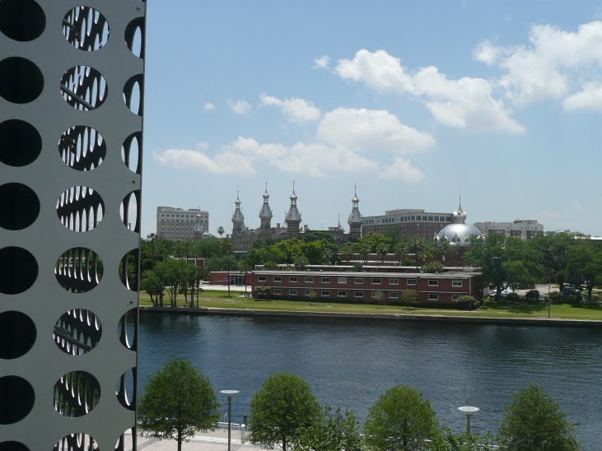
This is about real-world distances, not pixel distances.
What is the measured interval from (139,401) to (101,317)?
1785 cm

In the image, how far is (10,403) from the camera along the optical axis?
41.5 ft

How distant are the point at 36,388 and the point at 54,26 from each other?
6819mm

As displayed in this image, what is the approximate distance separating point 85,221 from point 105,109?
323 cm

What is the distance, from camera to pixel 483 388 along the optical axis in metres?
44.2

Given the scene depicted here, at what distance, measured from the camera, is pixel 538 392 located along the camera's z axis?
2444 centimetres

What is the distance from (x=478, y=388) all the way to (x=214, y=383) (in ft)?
62.7

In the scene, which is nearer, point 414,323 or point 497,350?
point 497,350

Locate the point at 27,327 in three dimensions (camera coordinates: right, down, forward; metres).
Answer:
(-5.35, 2.01, 12.56)

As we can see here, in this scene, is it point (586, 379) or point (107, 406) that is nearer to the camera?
point (107, 406)

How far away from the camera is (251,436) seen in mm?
26868

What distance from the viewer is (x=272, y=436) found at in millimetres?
26099

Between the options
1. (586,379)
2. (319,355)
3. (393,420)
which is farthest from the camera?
(319,355)

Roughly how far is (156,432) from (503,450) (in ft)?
47.6

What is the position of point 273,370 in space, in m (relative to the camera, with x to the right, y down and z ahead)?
(-2.15, 11.62, 50.59)

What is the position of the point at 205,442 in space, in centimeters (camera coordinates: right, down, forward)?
(-449, 1022, 2997)

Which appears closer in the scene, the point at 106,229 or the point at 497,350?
the point at 106,229

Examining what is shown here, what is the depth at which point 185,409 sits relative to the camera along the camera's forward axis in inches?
1087

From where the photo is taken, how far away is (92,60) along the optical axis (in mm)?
12480

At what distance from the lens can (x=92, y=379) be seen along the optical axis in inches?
535

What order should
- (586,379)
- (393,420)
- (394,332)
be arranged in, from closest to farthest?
(393,420) < (586,379) < (394,332)

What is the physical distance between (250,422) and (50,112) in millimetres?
19497

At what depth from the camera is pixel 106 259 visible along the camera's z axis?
40.7 ft
